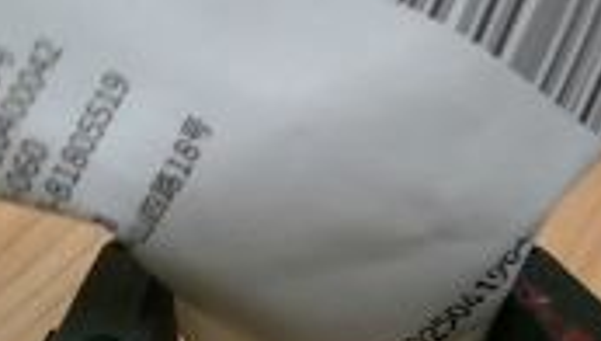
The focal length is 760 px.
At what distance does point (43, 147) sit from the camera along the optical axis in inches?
2.35

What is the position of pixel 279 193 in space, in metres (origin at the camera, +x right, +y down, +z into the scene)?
(-0.002, 0.002, 0.062)

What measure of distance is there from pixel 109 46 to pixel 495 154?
0.037m

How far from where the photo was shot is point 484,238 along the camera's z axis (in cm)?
6.9

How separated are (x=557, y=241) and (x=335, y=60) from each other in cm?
21.6

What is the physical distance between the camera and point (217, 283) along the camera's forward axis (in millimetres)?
65

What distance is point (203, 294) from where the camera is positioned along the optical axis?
67 millimetres

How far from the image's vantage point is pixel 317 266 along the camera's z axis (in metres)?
0.066

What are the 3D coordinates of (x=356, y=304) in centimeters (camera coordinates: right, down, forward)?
(0.5, 1.2, 6.9)

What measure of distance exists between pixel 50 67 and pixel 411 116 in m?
0.030

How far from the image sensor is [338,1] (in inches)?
2.45

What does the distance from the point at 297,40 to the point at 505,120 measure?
2.5cm

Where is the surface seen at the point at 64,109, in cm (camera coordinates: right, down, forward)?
(-1.9, -0.5, 6.0)

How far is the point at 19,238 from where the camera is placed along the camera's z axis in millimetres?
222

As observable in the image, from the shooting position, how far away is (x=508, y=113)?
75mm

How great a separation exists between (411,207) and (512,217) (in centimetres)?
1.1

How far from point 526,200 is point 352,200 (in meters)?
0.019

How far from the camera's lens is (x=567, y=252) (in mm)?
254
